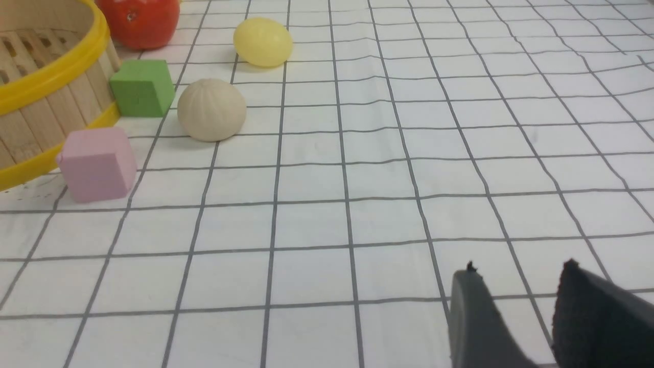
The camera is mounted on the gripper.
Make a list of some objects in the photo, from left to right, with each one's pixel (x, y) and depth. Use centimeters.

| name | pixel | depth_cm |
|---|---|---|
| yellow round object | [38, 85] | 30.6 |
| yellow wooden bowl | [58, 58] | 40.9 |
| pink cube | [99, 164] | 29.3 |
| red round object | [137, 24] | 43.6 |
| green cube | [140, 88] | 36.7 |
| beige round object | [210, 110] | 34.1 |
| yellow round object | [263, 42] | 42.7 |

